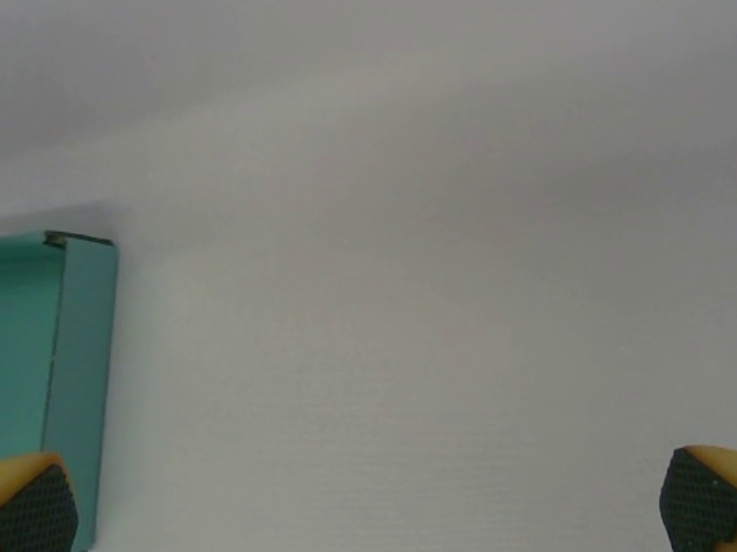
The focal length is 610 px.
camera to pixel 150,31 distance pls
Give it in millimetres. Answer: 324
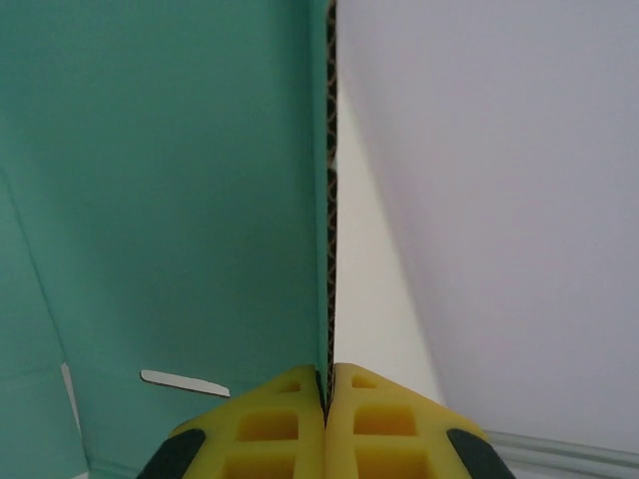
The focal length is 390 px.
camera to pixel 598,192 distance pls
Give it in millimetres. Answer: 375
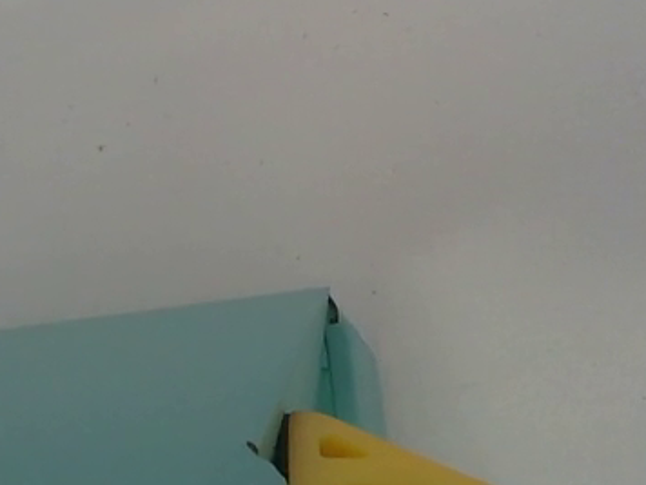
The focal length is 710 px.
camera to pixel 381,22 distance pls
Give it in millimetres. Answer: 216
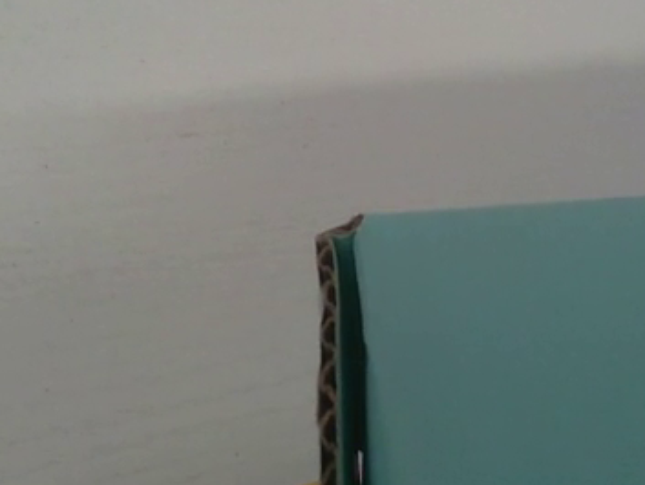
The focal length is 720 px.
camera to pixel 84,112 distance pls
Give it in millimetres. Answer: 153
